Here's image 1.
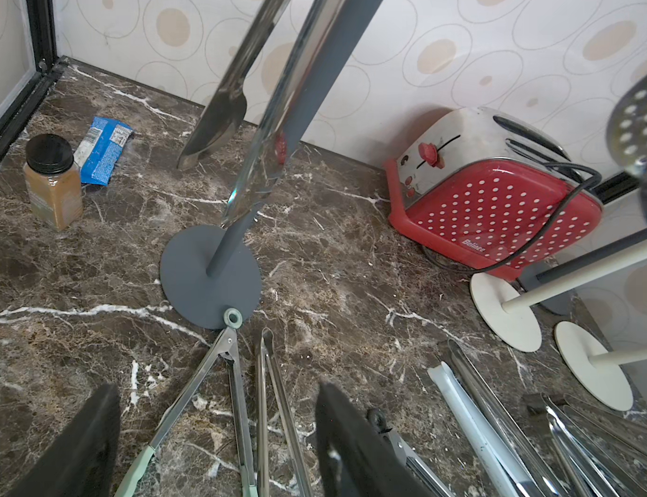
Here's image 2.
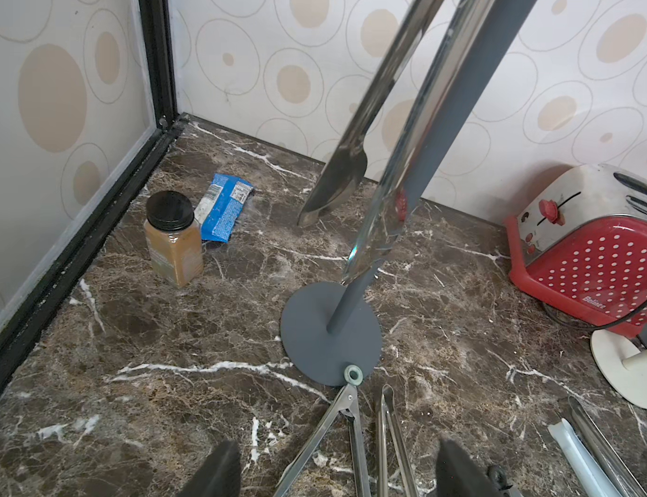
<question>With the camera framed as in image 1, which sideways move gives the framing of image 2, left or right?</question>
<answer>left</answer>
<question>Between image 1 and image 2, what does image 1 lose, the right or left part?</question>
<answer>left</answer>
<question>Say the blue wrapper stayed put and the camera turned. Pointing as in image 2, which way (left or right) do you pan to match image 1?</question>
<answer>right</answer>
